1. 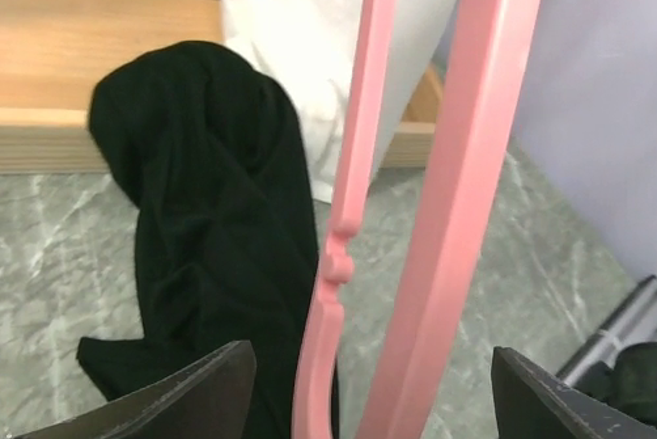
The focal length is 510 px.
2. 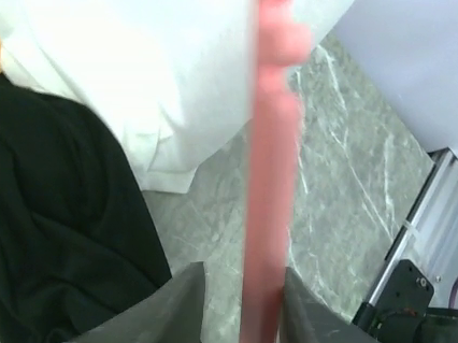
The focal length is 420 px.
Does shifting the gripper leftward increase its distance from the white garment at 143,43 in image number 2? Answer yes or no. no
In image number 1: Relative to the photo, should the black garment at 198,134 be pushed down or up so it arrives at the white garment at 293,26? up
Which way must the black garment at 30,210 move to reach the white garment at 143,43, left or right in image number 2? right
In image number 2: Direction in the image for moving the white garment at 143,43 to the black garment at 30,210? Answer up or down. down
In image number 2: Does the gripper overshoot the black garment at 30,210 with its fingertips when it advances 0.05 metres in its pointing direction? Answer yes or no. no
